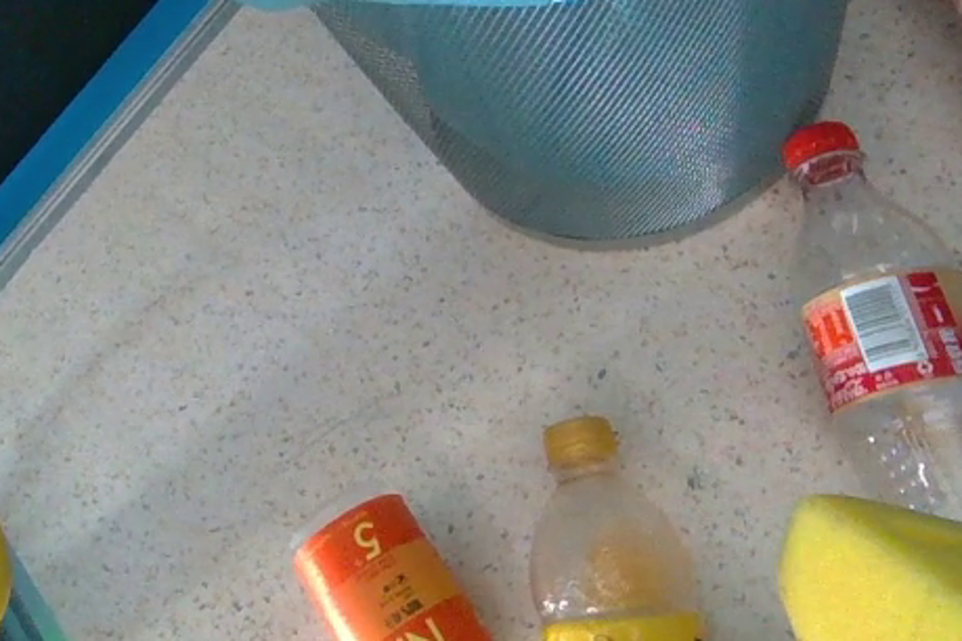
Q1. Is a leftward move in the image the correct choice for getting from the yellow-capped bottle at [606, 562] to the orange-labelled bottle at [386, 612]?
A1. yes

Q2. Reading the image from its right edge, does the orange-labelled bottle at [386, 612] come later than the red-capped bottle at [879, 342]?
A2. yes

Q3. For someone standing across from the camera and looking straight back at it, is the red-capped bottle at [879, 342] to the left or right of the yellow-capped bottle at [606, 562]?
A3. left

